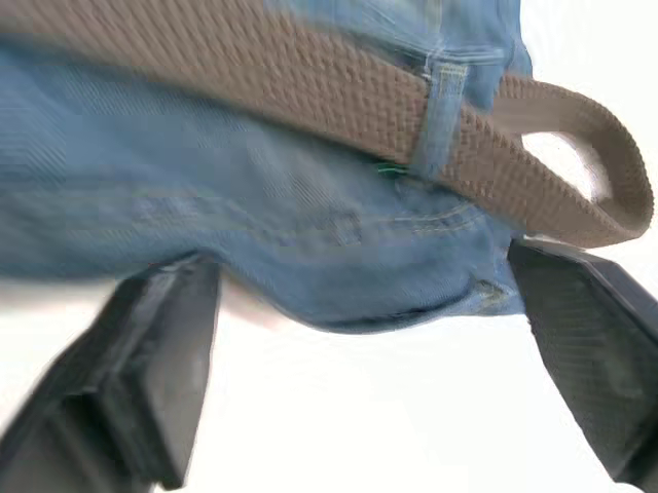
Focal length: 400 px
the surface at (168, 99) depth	94 mm
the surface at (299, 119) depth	106 mm
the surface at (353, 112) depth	110 mm
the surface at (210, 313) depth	83 mm
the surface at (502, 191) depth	134 mm
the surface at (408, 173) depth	125 mm
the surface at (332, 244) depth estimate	116 mm
